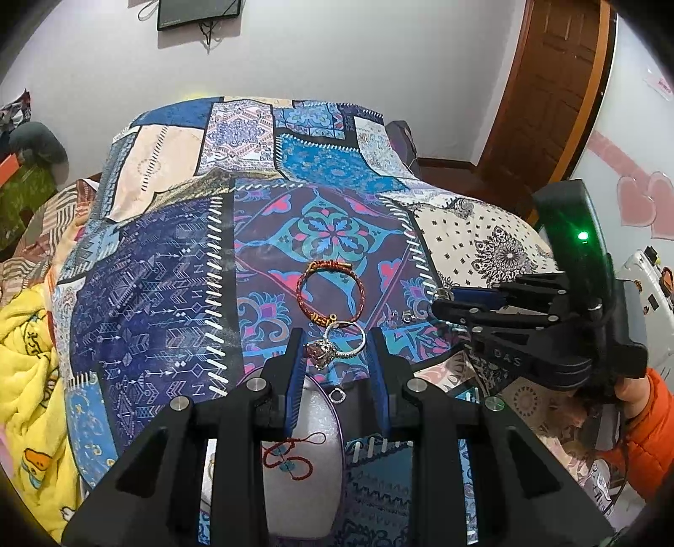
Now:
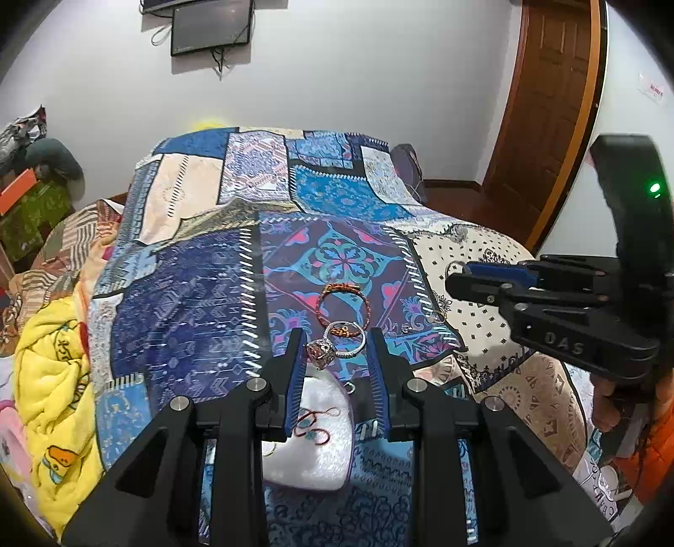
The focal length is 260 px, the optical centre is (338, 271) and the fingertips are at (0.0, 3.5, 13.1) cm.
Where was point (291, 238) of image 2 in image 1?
[270, 207]
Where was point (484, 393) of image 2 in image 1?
[497, 395]
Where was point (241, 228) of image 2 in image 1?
[212, 196]
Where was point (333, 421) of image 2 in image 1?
[316, 448]
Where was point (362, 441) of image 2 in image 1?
[355, 465]
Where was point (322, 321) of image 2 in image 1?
[304, 308]
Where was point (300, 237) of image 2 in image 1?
[280, 205]
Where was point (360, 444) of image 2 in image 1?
[352, 469]
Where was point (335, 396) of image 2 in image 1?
[319, 414]
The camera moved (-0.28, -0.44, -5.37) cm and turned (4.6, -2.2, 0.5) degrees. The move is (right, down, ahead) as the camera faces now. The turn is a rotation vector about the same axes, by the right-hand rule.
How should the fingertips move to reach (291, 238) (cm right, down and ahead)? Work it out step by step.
In image 1: (270, 207)
Lens distortion: too large to triangulate
Estimated depth: about 31.0 cm
Right of the camera = (x - centre x) * depth / focal length = (291 - 338) * 31.0 / 260 = -5.6 cm
Down from the camera = (y - centre y) * depth / focal length = (238 - 271) * 31.0 / 260 = -3.9 cm
Offset = (right, down, depth) - fingertips = (-5.6, -3.9, 31.0) - (0.0, 3.5, 13.1) = (-5.6, -7.4, 17.9) cm
Between the fingers? no
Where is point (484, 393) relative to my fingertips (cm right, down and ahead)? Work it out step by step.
In image 1: (497, 395)
Lens distortion: too large to triangulate
Estimated depth: about 21.1 cm
Right of the camera: about 14.8 cm
Down from the camera: about 12.4 cm
Offset = (right, down, depth) - fingertips = (14.8, 12.4, 21.1) - (0.0, 3.5, 13.1) = (14.8, 8.9, 8.0) cm
Between the fingers? no
